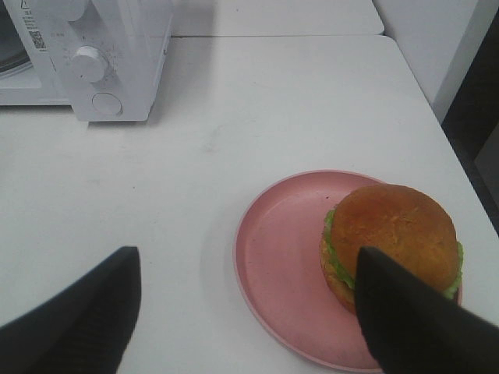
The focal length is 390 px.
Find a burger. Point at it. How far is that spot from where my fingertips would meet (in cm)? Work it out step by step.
Where the fingertips would meet: pixel (250, 272), depth ≈ 12.0 cm
Burger: pixel (390, 242), depth ≈ 29.4 cm
Forward = object depth − fingertip depth = 29.4 − 12.0 = 17.4 cm
Right of the fingertips ≈ 10.6 cm
Down from the fingertips ≈ 2.2 cm
Straight-line distance = √(forward² + right² + down²) = √(17.4² + 10.6² + 2.2²) = 20.5 cm
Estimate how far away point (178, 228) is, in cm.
42.5
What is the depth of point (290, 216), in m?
0.423
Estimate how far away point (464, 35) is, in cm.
47.7
